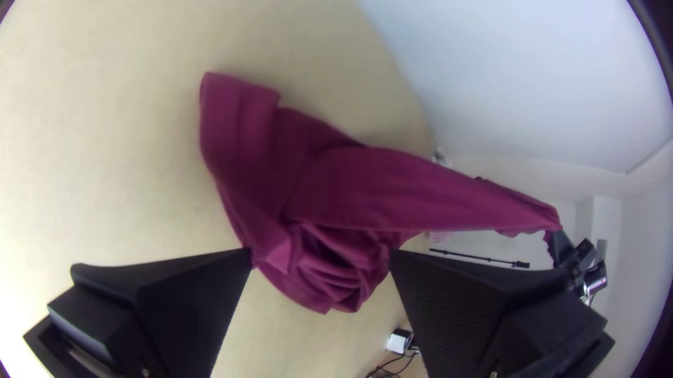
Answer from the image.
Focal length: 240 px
1. For this image, determine the depth of the point at (172, 68).
That's 0.124 m.
2. camera to the point at (451, 150) distance pls
1.128 m, roughly.
3. Which sits closer to the camera, the point at (228, 204) or the point at (505, 73), in this frame?
It looks like the point at (228, 204) is nearer.
4. The point at (226, 229) is it farther from camera than the point at (154, 20)?
Yes.
5. Estimate the distance from the camera to the point at (125, 87).
Depth: 0.102 m.
6. How distant is the point at (172, 68) from the point at (154, 20)?
I get 0.042 m.
7. how far apart the point at (228, 204) and the point at (226, 229)
0.020 m or so.
